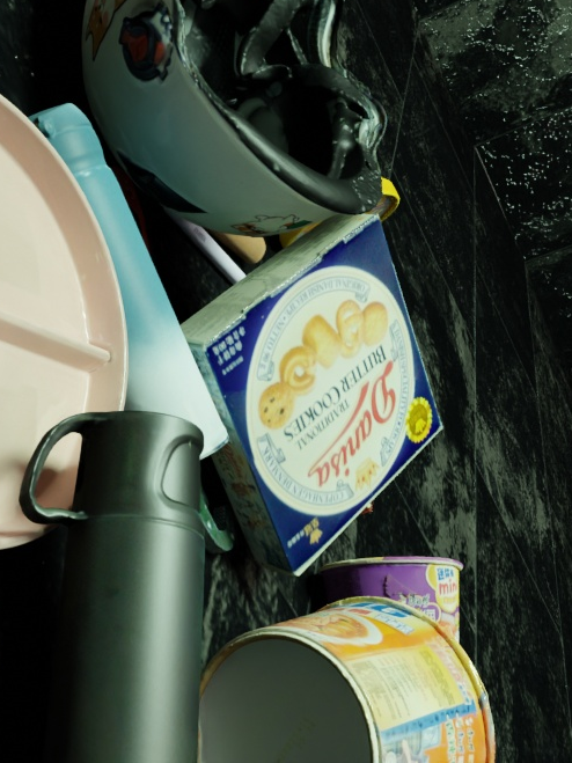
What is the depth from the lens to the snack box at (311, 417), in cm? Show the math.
Edges: (374, 215), (293, 573)
Physical size parallel to the image plane ≈ 25.0 cm
Apparent size = √((374 - 293)² + (573 - 215)²) = 367 px
Focal length ≈ 1060 px
Depth = focal length · physical size / apparent size = 1060 · 25.0 / 367 = 72.2 cm
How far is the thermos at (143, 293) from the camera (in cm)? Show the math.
Edges: (53, 107), (203, 456)
Physical size parallel to the image plane ≈ 22.2 cm
Apparent size = √((203 - 53)² + (456 - 107)²) = 380 px
Depth = focal length · physical size / apparent size = 1060 · 22.2 / 380 = 61.9 cm
